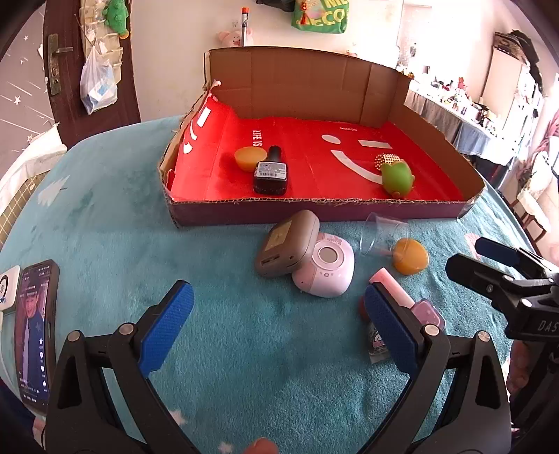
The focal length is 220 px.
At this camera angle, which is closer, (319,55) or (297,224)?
(297,224)

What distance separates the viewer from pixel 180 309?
92 mm

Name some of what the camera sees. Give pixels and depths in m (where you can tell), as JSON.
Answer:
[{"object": "cardboard box", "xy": [314, 206], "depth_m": 0.170}, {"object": "orange puck", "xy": [411, 257], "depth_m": 0.162}, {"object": "green toy", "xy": [397, 177], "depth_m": 0.221}, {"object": "small sachet", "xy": [377, 342]}, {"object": "pink nail polish bottle", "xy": [409, 302]}, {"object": "grey case", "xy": [288, 244], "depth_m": 0.139}]

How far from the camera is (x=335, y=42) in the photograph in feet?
3.202

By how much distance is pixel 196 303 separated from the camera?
141mm

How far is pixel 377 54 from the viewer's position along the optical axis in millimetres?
1034

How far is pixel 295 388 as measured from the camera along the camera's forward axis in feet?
0.350

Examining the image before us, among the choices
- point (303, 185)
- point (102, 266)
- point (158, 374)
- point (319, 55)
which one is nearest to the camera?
point (158, 374)

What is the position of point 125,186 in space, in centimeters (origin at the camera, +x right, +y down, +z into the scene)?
(-19.2, -4.6, 22.2)

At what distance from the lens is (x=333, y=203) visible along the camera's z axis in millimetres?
167

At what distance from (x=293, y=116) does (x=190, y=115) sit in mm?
212

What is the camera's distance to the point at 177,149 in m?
0.171

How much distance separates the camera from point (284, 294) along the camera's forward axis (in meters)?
0.153

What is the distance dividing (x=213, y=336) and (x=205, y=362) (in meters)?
0.020

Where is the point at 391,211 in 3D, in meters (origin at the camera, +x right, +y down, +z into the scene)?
(0.109, -0.012, 0.188)

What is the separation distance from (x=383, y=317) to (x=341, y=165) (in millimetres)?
223

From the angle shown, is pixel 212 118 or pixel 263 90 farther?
pixel 263 90

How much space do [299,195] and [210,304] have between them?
137 mm
